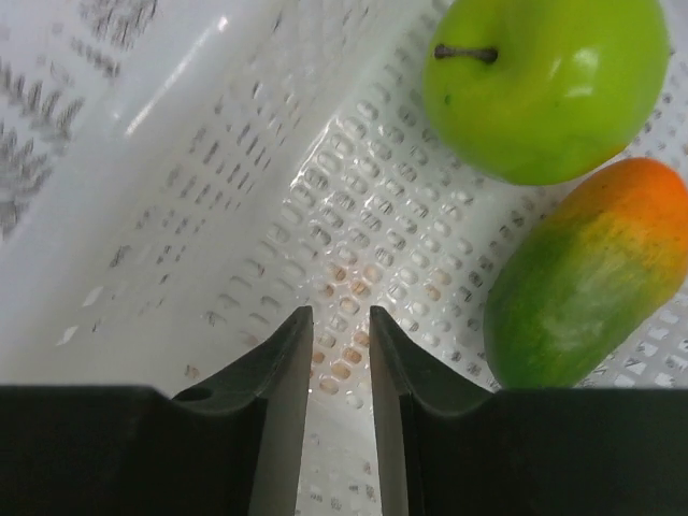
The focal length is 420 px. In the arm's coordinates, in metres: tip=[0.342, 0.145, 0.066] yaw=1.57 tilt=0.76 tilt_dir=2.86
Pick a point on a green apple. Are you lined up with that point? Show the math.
Green apple: at (541, 88)
Going straight down, the gripper lands at: (313, 287)
Offset right in the picture ~ 0.055 m
Offset up in the picture ~ 0.075 m
Picture right, in the arm's axes = (cos(yaw), sin(yaw)) = (cos(1.57), sin(1.57)) = (0.001, 1.000)
Picture up, in the arm's axes = (-sin(yaw), cos(yaw)) = (-1.000, 0.001)
Move = offset right * picture right + offset up * picture up = 0.055 * (0.001, 1.000) + 0.075 * (-1.000, 0.001) = (-0.075, 0.055) m
New position = tip + move = (0.342, 0.145) + (-0.075, 0.055) = (0.267, 0.200) m
Distance to move = sqrt((-0.075)**2 + 0.055**2) = 0.093 m
Lined up (within 0.02 m)? 0.093 >= 0.02, so no
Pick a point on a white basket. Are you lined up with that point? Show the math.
White basket: at (256, 172)
Going straight down, the gripper lands at: (313, 287)
Offset right in the picture ~ -0.025 m
Offset up in the picture ~ 0.053 m
Picture right, in the arm's axes = (cos(yaw), sin(yaw)) = (cos(1.57), sin(1.57)) = (0.001, 1.000)
Picture up, in the arm's axes = (-sin(yaw), cos(yaw)) = (-1.000, 0.001)
Move = offset right * picture right + offset up * picture up = -0.025 * (0.001, 1.000) + 0.053 * (-1.000, 0.001) = (-0.053, -0.025) m
New position = tip + move = (0.342, 0.145) + (-0.053, -0.025) = (0.289, 0.120) m
Distance to move = sqrt((-0.053)**2 + (-0.025)**2) = 0.059 m
Lined up (within 0.02 m)? 0.059 >= 0.02, so no
